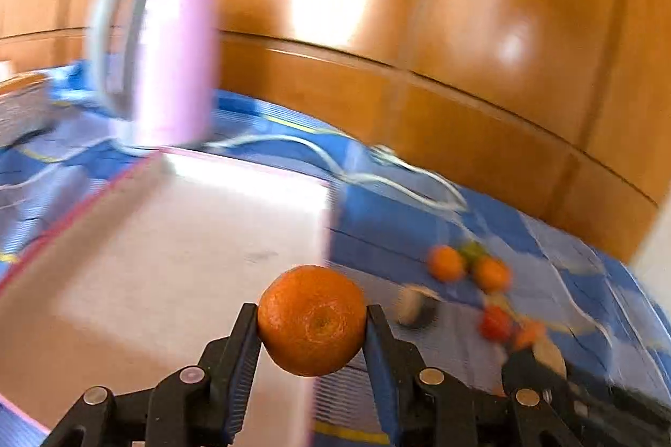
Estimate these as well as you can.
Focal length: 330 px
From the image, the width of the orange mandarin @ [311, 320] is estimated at 3.6 cm.
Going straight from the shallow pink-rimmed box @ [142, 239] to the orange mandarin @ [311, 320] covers 19.6 cm.
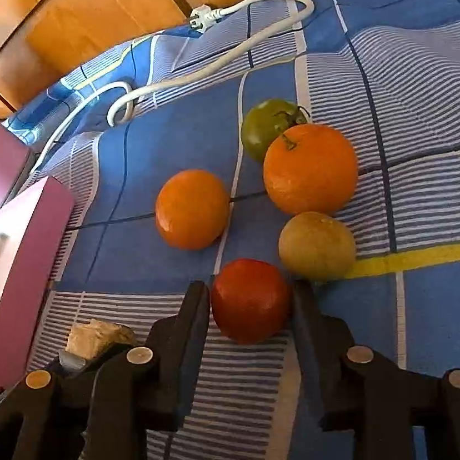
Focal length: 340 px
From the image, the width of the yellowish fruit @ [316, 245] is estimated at 2.8 cm.
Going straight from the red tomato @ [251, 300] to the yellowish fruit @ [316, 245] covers 2.9 cm.
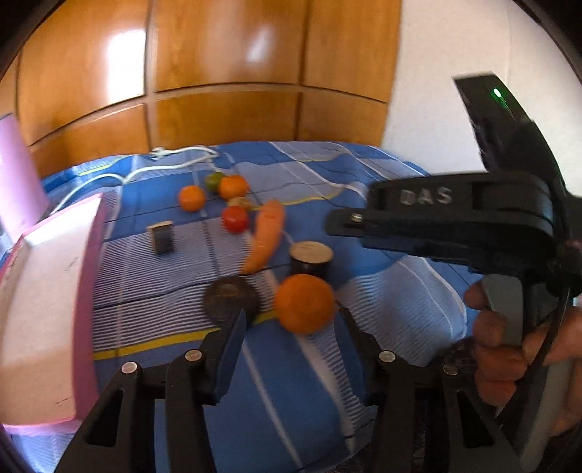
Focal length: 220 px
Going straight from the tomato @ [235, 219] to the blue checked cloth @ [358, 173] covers 25.8 cm.
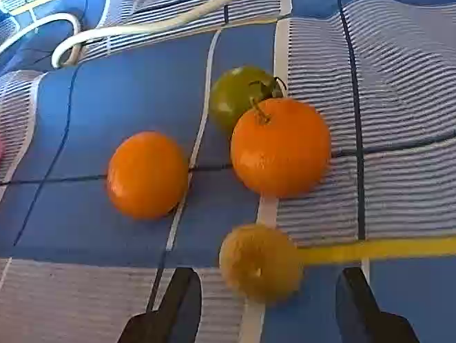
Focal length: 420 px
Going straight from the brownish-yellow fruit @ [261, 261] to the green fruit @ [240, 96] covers 7.9 cm.
